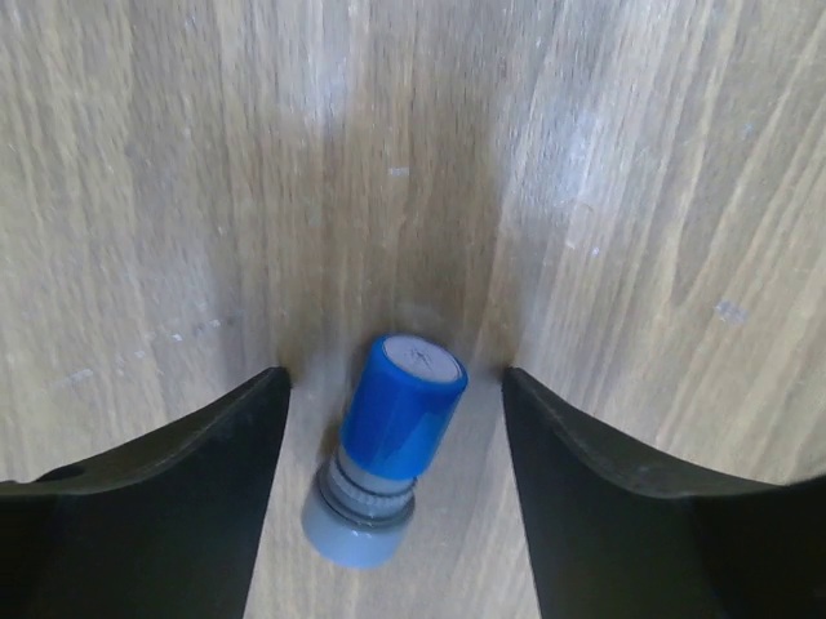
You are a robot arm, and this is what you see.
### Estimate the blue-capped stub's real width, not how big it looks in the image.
about 2.5 cm

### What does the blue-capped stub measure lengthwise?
about 3.7 cm

